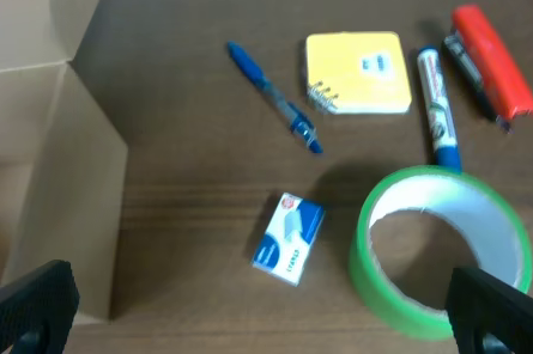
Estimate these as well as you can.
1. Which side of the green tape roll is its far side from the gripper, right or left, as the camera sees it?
Right
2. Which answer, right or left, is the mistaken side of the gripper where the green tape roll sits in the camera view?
Left
